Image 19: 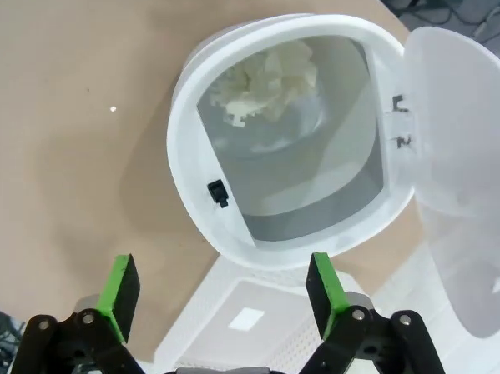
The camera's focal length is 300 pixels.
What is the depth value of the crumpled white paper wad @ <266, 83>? Close to 23.9 centimetres.
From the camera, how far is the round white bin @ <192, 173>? Estimated at 13.9 centimetres.
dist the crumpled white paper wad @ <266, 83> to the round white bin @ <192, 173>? approx 13.4 centimetres
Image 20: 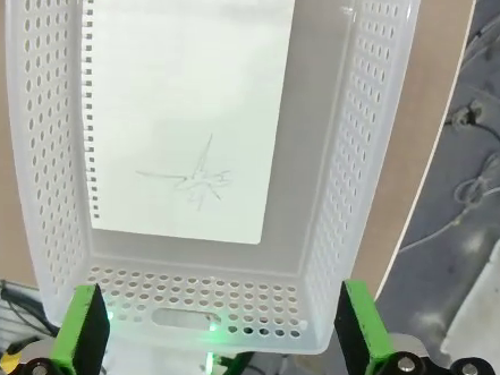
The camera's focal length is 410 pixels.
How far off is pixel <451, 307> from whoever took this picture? It's about 155.2 centimetres away.
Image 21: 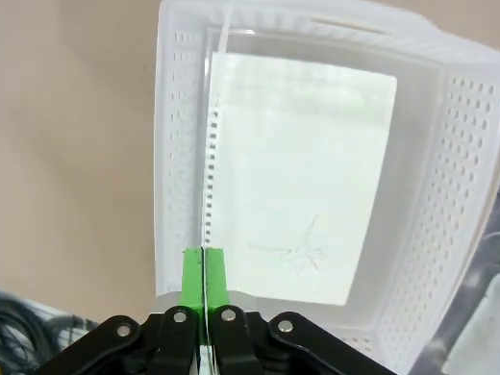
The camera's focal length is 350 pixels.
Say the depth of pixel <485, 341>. I'd say 116.5 centimetres.
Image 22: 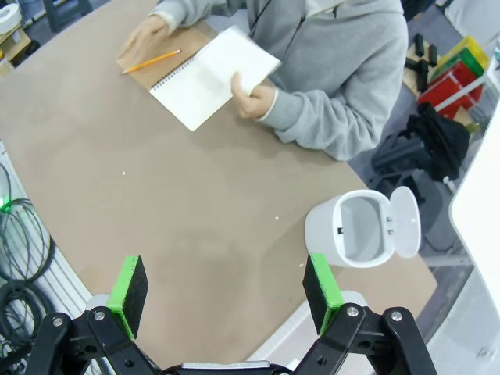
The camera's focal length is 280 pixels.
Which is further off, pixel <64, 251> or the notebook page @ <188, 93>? The notebook page @ <188, 93>, by depth.
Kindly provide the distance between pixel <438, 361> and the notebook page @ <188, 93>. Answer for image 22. About 188.5 centimetres, straight-line.
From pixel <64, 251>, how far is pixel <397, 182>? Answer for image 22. That's roughly 146.4 centimetres.
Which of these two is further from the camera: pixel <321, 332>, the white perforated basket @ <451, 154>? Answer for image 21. The white perforated basket @ <451, 154> is further away.
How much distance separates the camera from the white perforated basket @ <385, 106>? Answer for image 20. Roughly 20.6 centimetres from the viewpoint.
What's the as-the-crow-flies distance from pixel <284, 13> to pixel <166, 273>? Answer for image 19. approx 30.3 centimetres
